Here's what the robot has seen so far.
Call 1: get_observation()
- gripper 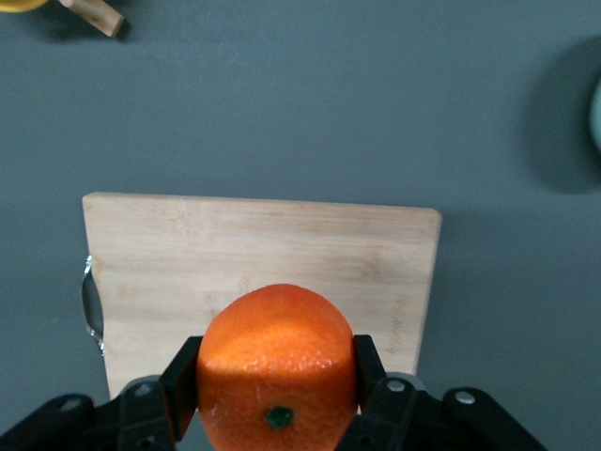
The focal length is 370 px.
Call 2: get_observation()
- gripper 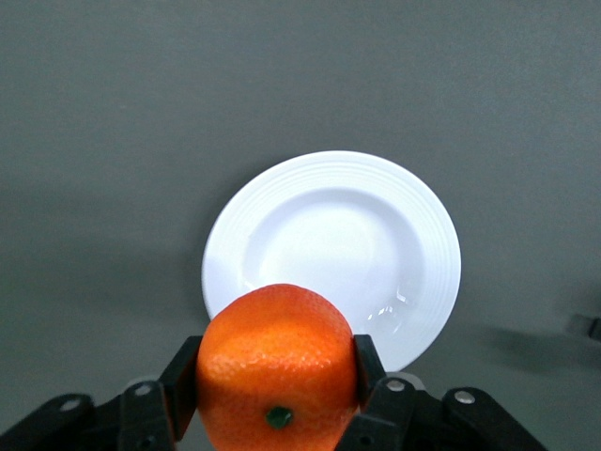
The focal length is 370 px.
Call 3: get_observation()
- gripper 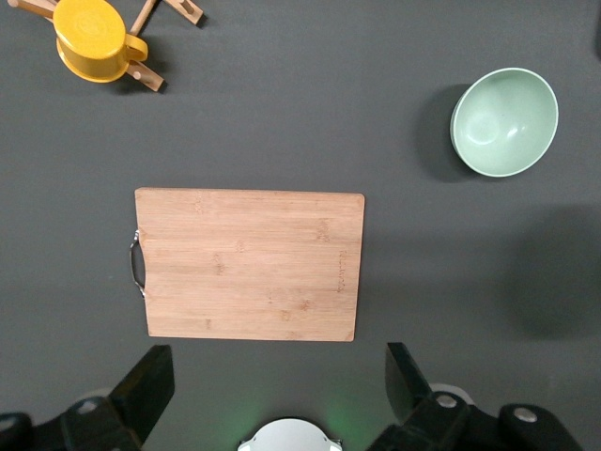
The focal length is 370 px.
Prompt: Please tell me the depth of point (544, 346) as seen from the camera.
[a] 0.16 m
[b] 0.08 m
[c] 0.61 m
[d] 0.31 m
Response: [c] 0.61 m

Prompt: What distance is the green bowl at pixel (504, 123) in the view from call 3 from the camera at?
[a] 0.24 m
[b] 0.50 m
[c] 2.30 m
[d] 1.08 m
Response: [b] 0.50 m

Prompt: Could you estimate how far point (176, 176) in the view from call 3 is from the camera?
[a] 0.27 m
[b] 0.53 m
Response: [b] 0.53 m

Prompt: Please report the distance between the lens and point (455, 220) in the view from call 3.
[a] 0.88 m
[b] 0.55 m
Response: [b] 0.55 m

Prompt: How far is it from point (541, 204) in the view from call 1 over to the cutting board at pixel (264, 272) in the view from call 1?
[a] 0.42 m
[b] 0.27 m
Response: [b] 0.27 m

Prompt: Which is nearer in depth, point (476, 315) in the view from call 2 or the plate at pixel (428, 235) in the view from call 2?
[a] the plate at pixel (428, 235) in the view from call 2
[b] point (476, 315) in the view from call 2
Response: [a] the plate at pixel (428, 235) in the view from call 2

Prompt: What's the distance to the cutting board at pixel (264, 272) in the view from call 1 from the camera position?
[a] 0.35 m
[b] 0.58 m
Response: [a] 0.35 m

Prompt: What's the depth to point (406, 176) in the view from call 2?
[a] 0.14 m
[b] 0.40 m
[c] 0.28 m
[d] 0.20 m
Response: [c] 0.28 m

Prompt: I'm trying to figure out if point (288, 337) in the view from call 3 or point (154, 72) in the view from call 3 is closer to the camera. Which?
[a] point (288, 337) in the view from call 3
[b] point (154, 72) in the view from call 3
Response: [b] point (154, 72) in the view from call 3

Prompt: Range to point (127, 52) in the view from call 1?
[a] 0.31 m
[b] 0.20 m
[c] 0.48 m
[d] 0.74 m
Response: [a] 0.31 m

